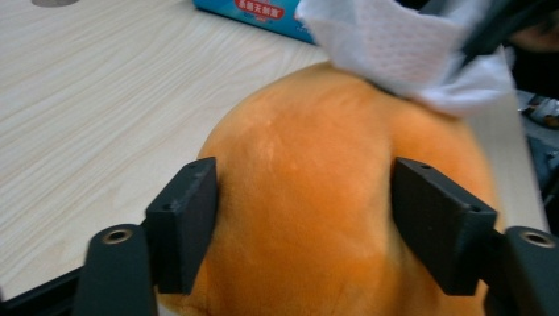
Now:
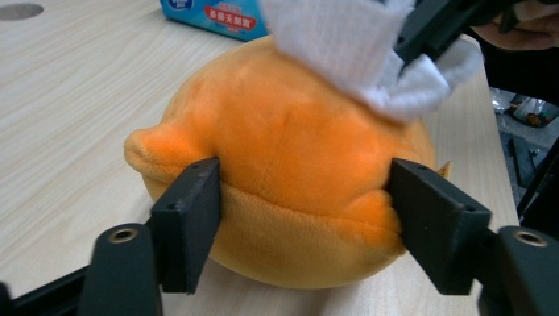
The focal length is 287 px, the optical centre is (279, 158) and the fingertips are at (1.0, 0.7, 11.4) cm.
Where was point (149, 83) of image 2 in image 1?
[183, 67]
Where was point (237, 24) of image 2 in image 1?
[266, 13]
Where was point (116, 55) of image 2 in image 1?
[151, 41]
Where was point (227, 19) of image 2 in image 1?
[256, 8]
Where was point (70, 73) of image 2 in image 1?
[108, 56]
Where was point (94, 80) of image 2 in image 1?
[131, 64]
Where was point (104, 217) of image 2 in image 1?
[149, 187]
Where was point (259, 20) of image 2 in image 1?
[287, 10]
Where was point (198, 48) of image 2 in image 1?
[227, 36]
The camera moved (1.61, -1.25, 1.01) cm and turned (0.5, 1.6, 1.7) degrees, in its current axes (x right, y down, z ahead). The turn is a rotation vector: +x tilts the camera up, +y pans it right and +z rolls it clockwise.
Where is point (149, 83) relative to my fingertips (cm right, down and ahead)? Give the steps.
In image 1: (183, 67)
Lens distortion: small
Without the rotation = (183, 67) rotated by (-0.5, -1.6, -1.7) degrees = (172, 72)
Shift in x = 172 − 149 = 23 px
Pixels from centre = 172 − 279 = -107 px
Depth = (focal length × move right − pixels from centre × move ahead) ÷ shift = (287 × 1.61 − (-107) × 1.01) ÷ 23 = (462.07 − (-108.07)) ÷ 23 = 570.14 ÷ 23 = 24.8 cm
Right of the camera = (x − centre x) × depth ÷ focal length = (149 − 279) × 24.8 ÷ 287 = -11.2 cm
Down from the camera = (y − centre y) × depth ÷ focal length = (83 − 158) × 24.8 ÷ 287 = -6.5 cm
From the fingertips = (right, down, depth) − fingertips = (-11.2, -6.5, 24.8) − (1.0, 0.7, 11.4) = (-12.2, -7.2, 13.4) cm
If I closed now, would that point be between the fingertips? no
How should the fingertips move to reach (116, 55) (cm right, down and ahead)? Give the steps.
In image 1: (151, 41)
Lens distortion: small
Without the rotation = (151, 41) rotated by (-0.5, -1.6, -1.7) degrees = (138, 46)
Shift in x = 138 − 116 = 22 px
Pixels from centre = 138 − 279 = -141 px
Depth = (focal length × move right − pixels from centre × move ahead) ÷ shift = (287 × 1.61 − (-141) × 1.01) ÷ 22 = (462.07 − (-142.41)) ÷ 22 = 604.48 ÷ 22 = 27.5 cm
Right of the camera ≈ -15.8 cm
Down from the camera ≈ -9.9 cm
From the fingertips = (right, down, depth) − fingertips = (-15.8, -9.9, 27.5) − (1.0, 0.7, 11.4) = (-16.8, -10.6, 16.1) cm
If I closed now, would that point be between the fingertips? no
